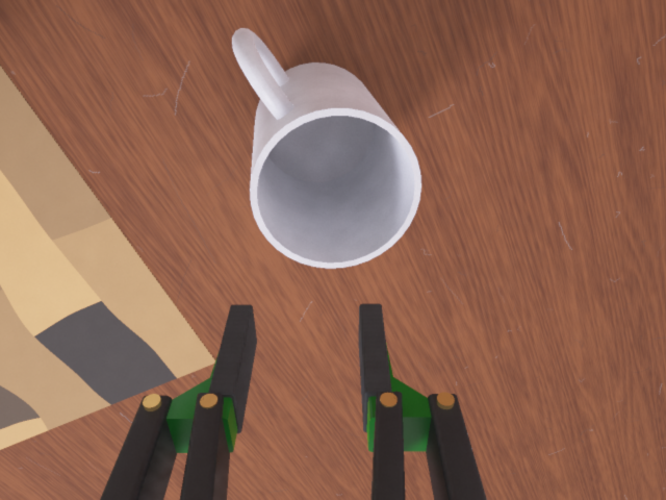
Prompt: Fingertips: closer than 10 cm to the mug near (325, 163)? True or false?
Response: false

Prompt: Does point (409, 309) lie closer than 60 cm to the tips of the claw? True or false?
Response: true

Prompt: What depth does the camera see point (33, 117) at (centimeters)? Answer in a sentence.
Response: Point (33, 117) sits about 29.9 cm away.

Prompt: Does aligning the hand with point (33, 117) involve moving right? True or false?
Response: false

